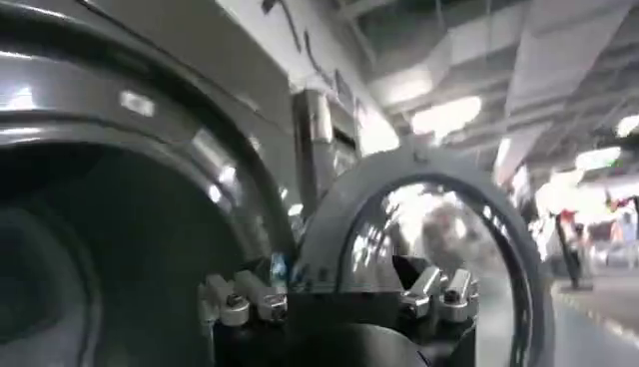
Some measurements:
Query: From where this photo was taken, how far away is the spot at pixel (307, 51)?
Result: Looks like 313.1 cm.
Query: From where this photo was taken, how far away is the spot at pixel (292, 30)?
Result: Looks like 288.5 cm.
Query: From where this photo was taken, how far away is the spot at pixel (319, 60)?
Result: Looks like 339.3 cm.
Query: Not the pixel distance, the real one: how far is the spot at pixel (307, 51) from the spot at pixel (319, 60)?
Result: Roughly 28.6 cm in a straight line.
